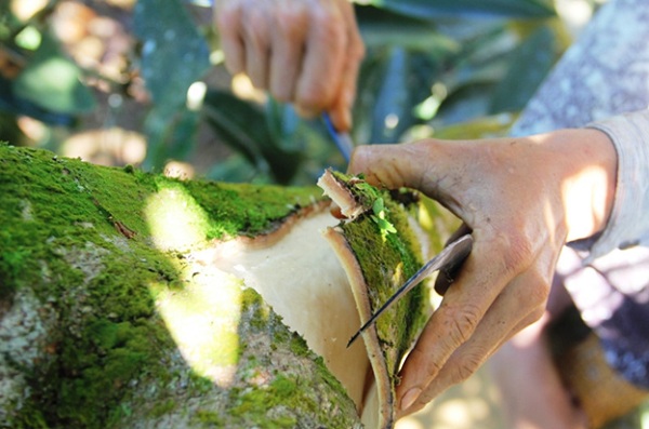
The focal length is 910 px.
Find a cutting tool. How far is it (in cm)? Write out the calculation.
Location: (426, 270)
Edge pixels: (347, 343), (472, 237)
Size in pixels = sqrt((472 - 347)^2 + (343 - 237)^2) = 164 px
Real size: about 7.0 cm
Depth = focal length * real size / size in pixels = 910 * 7.0 / 164 = 38.8 cm
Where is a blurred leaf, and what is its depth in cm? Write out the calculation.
Location: (250, 134)
Edge pixels: (206, 94), (293, 175)
Size in pixels = sqrt((293 - 206)^2 + (175 - 94)^2) = 119 px
Real size: about 10.3 cm
Depth = focal length * real size / size in pixels = 910 * 10.3 / 119 = 78.8 cm
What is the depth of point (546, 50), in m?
0.78
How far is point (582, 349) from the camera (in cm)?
65.7
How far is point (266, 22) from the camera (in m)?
0.56
